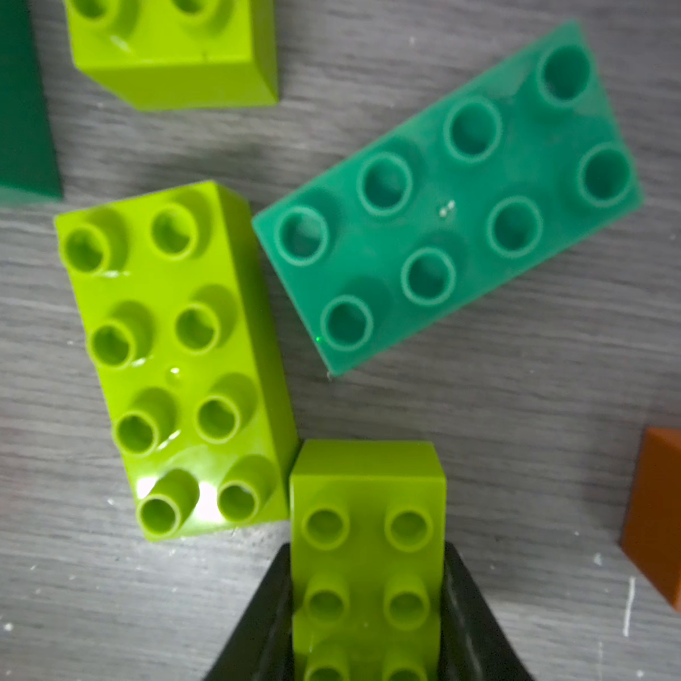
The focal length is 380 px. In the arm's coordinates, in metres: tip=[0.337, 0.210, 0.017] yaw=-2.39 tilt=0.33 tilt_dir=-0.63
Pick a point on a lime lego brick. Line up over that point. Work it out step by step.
Lime lego brick: at (367, 496)
Spot straight below the gripper: (373, 561)
Offset right in the picture: about -0.001 m
Offset up in the picture: about 0.024 m
Picture right, in the arm's axes = (cos(yaw), sin(yaw)) = (cos(-2.39), sin(-2.39)) = (-0.731, -0.683)
Picture up, in the arm's axes = (-sin(yaw), cos(yaw)) = (0.683, -0.731)
Move = offset right * picture right + offset up * picture up = -0.001 * (-0.731, -0.683) + 0.024 * (0.683, -0.731) = (0.017, -0.017) m
New position = tip + move = (0.337, 0.210) + (0.017, -0.017) = (0.354, 0.193) m
Distance to move = sqrt(0.017^2 + (-0.017)^2) = 0.024 m
Lined up already (within 0.02 m)? 0.024 >= 0.02, so no
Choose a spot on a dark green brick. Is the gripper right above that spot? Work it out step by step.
Dark green brick: at (447, 200)
Spot straight below the gripper: (373, 561)
Offset right in the picture: about 0.014 m
Offset up in the picture: about 0.078 m
Picture right, in the arm's axes = (cos(yaw), sin(yaw)) = (cos(-2.39), sin(-2.39)) = (-0.731, -0.683)
Picture up, in the arm's axes = (-sin(yaw), cos(yaw)) = (0.683, -0.731)
Move = offset right * picture right + offset up * picture up = 0.014 * (-0.731, -0.683) + 0.078 * (0.683, -0.731) = (0.043, -0.067) m
New position = tip + move = (0.337, 0.210) + (0.043, -0.067) = (0.380, 0.143) m
Distance to move = sqrt(0.043^2 + (-0.067)^2) = 0.080 m
Lined up (within 0.02 m)? 0.080 >= 0.02, so no
